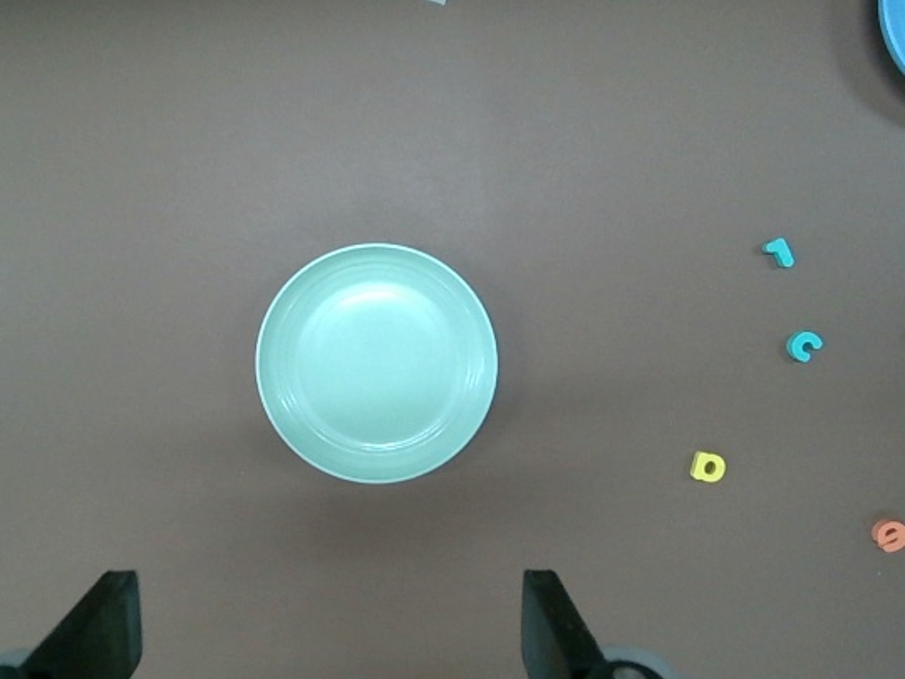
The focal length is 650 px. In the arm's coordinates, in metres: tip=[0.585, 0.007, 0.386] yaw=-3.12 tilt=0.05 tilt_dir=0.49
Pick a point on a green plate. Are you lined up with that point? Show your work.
Green plate: at (377, 361)
Where the gripper would land: (382, 363)
Gap right in the image ≈ -0.004 m
Gap up in the image ≈ 0.001 m
Image right, in the arm's axes = (cos(yaw), sin(yaw)) = (cos(-3.12), sin(-3.12)) = (-1.000, -0.022)
Image up, in the arm's axes = (-sin(yaw), cos(yaw)) = (0.022, -1.000)
Move = gap right × image right + gap up × image up = -0.004 × (-1.000, -0.022) + 0.001 × (0.022, -1.000) = (0.004, -0.001) m
New position = tip + move = (0.585, 0.007) + (0.004, -0.001) = (0.589, 0.006) m
Length of the move = √(0.004² + (-0.001)²) = 0.004 m
Lined up (within 0.02 m)? 0.004 < 0.02, so yes
